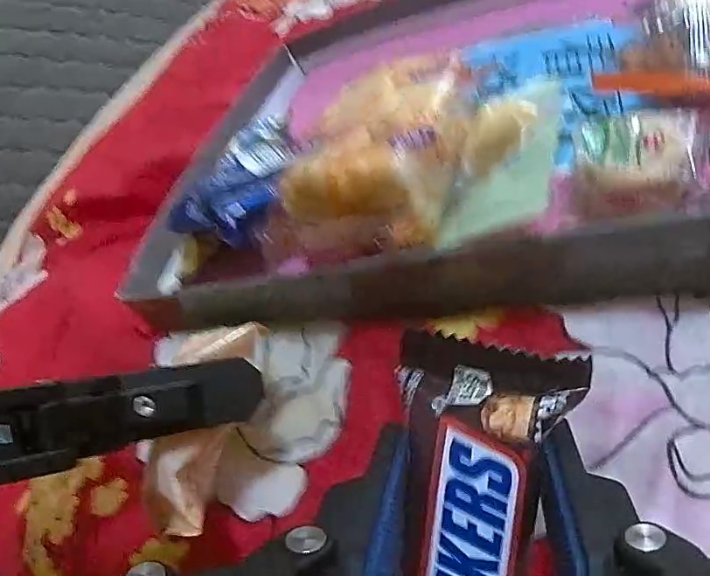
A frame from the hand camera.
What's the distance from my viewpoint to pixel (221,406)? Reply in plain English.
I'd say 5.9 in.
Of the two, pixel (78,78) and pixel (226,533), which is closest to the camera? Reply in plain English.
Pixel (226,533), I think.
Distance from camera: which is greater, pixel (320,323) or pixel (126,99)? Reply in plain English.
Pixel (126,99), it's more distant.
